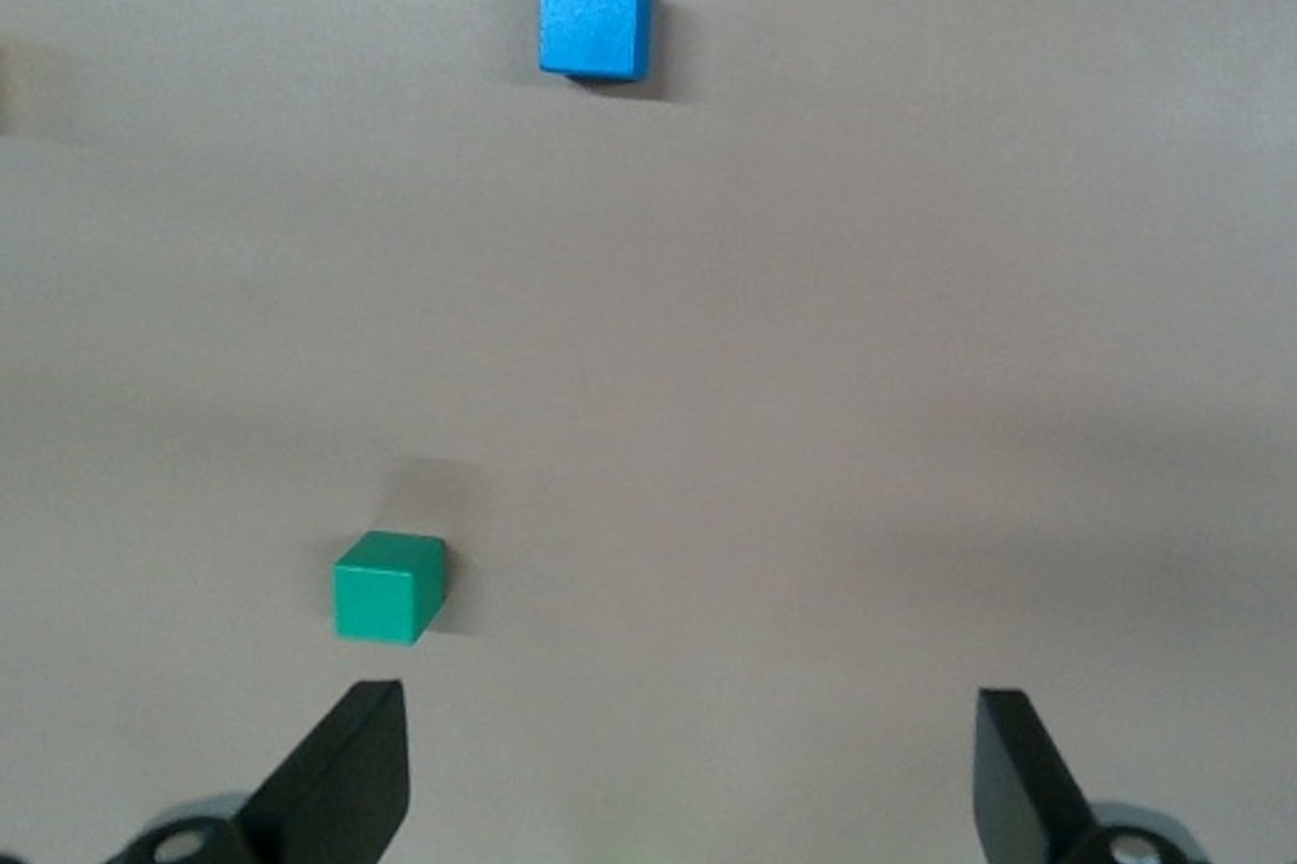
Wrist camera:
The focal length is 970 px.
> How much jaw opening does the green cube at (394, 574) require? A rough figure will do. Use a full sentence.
The estimated width of the green cube at (394, 574) is 64 millimetres.
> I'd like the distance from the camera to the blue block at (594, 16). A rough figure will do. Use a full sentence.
The camera sees the blue block at (594, 16) at a depth of 490 millimetres.
